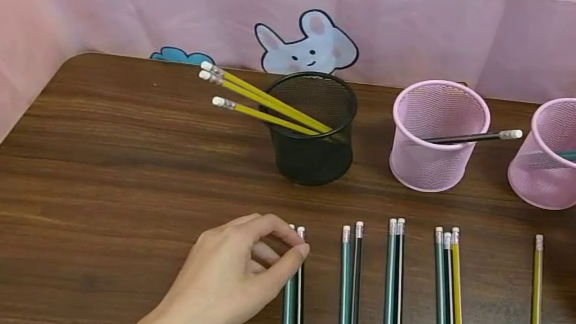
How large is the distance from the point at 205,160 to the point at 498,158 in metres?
0.320

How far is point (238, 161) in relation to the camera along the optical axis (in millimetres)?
538

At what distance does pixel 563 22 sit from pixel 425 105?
0.549ft

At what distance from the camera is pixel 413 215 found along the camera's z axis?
1.547ft

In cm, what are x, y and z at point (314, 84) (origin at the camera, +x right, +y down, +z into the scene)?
(2.5, -8.3, 45.9)

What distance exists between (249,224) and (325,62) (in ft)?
0.932

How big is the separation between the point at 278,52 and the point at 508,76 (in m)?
0.270

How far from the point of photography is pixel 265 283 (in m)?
0.347

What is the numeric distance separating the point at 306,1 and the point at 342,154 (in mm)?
181

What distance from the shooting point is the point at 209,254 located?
34.9cm

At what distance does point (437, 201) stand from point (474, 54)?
7.45 inches

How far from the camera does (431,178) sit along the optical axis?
1.541ft

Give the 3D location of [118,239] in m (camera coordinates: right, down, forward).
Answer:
(-0.156, 0.081, 0.493)

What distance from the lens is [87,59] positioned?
662mm

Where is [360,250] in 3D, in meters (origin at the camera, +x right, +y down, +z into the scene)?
(0.069, 0.093, 0.454)

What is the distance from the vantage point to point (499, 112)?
563 millimetres

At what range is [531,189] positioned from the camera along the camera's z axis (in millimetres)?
467

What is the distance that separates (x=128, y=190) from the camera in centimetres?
52.4
